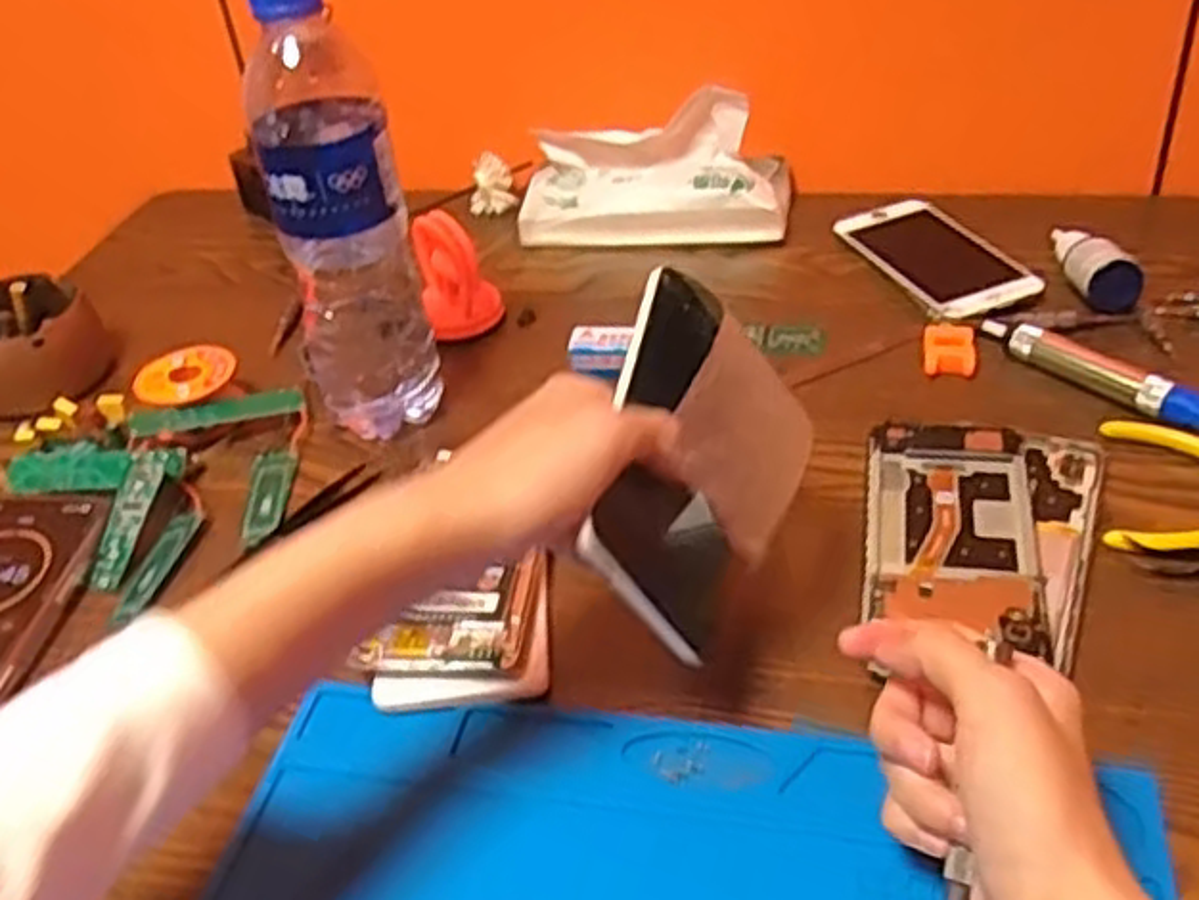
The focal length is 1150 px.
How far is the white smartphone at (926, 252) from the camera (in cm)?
69.1
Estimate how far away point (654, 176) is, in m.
0.72
